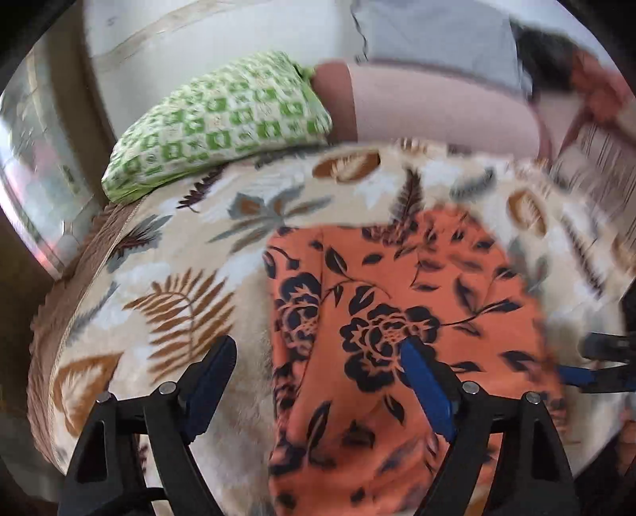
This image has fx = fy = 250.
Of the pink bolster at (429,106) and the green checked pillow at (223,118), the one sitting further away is the pink bolster.
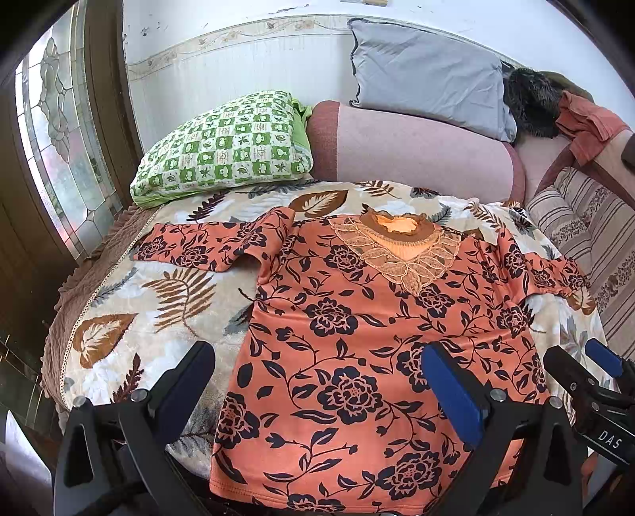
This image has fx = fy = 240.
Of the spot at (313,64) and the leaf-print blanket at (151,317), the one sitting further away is the spot at (313,64).
